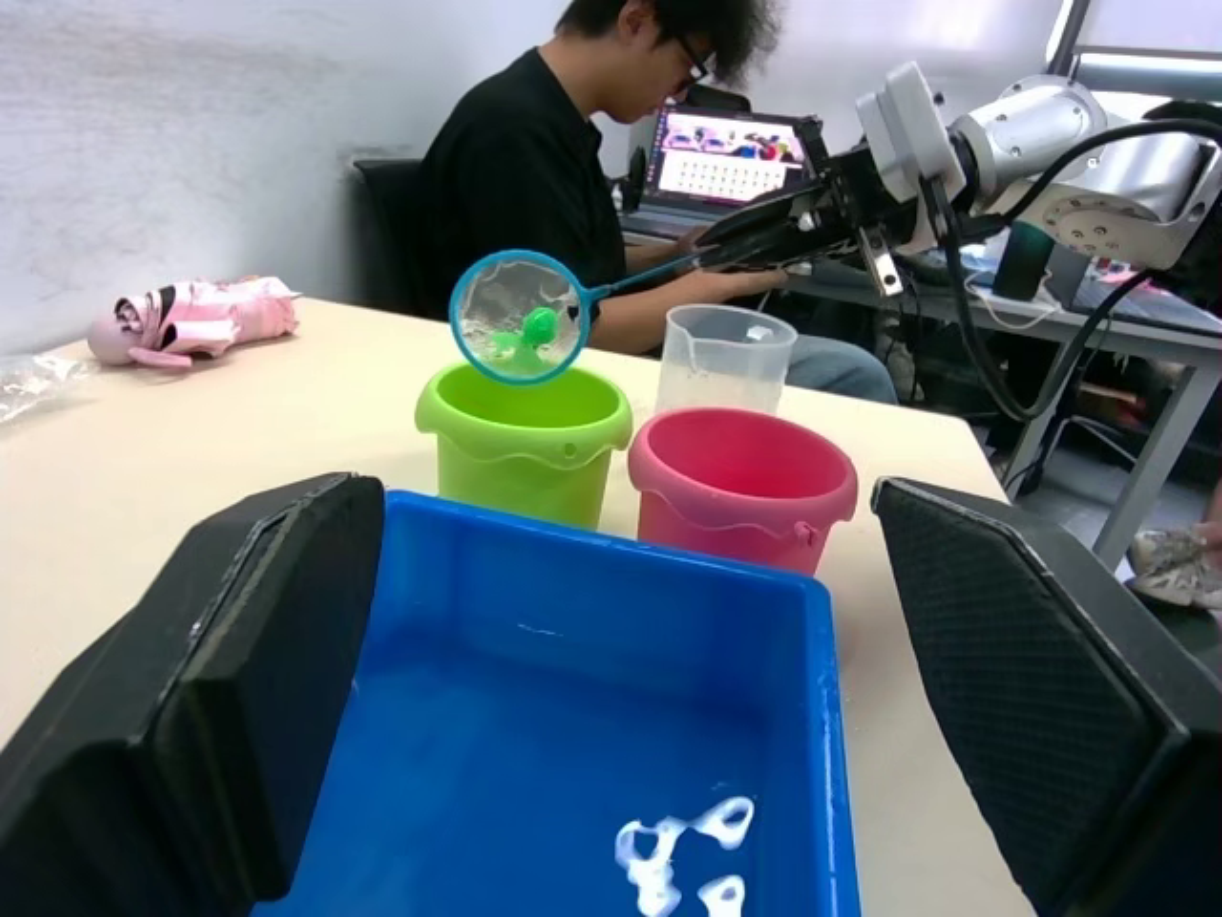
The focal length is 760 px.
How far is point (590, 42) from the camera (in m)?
0.98
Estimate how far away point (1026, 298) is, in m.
1.29
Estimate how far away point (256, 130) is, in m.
0.83
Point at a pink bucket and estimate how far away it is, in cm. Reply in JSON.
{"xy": [732, 459], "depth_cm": 42.0}
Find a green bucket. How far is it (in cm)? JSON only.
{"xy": [524, 449], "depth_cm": 37.5}
